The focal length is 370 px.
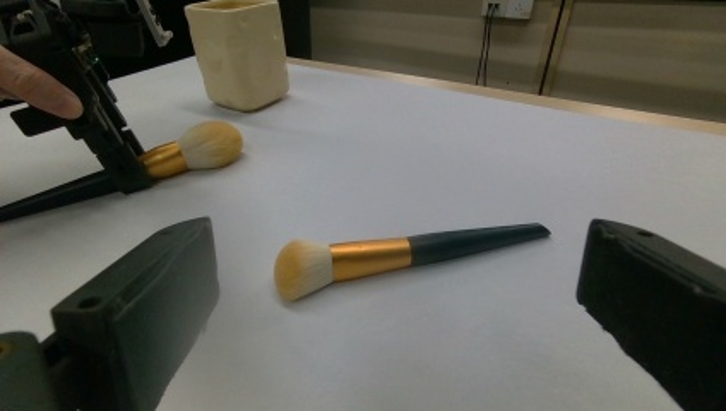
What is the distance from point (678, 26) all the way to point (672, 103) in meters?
0.246

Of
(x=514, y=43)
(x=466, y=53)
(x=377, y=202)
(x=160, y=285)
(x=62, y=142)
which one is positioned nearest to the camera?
(x=160, y=285)

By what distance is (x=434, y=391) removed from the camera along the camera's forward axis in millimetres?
161

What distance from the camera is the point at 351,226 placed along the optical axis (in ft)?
0.836

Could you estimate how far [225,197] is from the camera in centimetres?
28.8

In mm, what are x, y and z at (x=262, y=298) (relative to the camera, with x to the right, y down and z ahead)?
(-55, 52, 206)

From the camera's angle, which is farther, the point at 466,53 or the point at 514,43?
the point at 466,53

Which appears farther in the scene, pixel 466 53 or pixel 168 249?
pixel 466 53

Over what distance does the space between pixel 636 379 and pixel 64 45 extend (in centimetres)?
35.7

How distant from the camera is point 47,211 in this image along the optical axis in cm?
28.0

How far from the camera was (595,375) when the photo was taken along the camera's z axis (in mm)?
164

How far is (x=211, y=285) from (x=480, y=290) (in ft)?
0.522

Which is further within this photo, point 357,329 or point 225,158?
point 225,158

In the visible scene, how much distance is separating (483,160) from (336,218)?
0.483 ft

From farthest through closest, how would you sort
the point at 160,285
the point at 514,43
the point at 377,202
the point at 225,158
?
the point at 514,43, the point at 225,158, the point at 377,202, the point at 160,285

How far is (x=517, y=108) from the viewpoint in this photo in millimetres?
422

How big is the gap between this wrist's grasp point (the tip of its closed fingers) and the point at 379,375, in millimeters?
90

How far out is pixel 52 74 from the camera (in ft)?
0.749

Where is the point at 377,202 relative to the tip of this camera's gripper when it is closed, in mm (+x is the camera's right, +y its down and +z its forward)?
(2, -8, 164)

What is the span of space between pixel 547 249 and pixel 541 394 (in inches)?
3.85

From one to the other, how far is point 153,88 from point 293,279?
1.512ft

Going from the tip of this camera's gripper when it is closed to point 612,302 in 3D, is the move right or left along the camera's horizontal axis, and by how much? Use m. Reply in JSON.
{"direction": "right", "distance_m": 0.045}

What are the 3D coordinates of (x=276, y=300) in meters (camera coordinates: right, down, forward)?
(-0.047, 0.053, 0.205)

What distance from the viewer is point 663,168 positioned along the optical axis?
12.03 inches

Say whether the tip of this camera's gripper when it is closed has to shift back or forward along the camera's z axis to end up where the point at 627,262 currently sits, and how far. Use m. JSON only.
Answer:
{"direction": "back", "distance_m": 0.039}

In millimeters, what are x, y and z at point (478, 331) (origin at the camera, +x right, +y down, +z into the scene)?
(58, 63, 185)

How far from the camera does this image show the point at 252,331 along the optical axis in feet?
0.619
